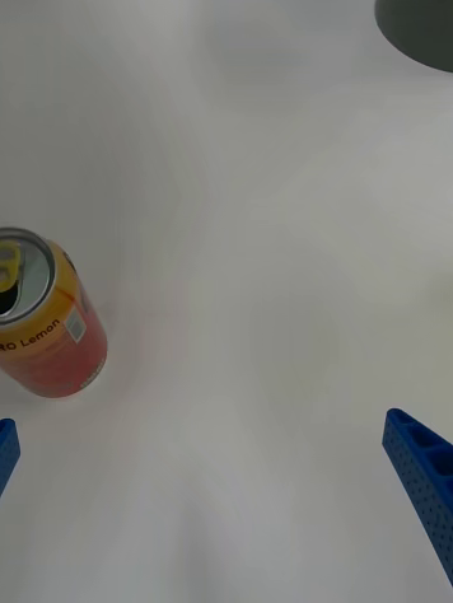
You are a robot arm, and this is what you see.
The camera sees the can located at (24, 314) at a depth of 229 millimeters.
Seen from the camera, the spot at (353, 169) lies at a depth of 429 millimeters.
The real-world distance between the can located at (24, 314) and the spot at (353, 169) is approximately 308 millimeters.
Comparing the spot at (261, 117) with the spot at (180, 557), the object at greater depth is the spot at (261, 117).
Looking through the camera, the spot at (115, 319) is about 354 millimeters away.
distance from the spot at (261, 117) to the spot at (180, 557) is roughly 356 millimeters
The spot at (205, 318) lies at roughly 361 millimeters from the camera.
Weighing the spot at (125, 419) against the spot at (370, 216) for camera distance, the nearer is the spot at (125, 419).
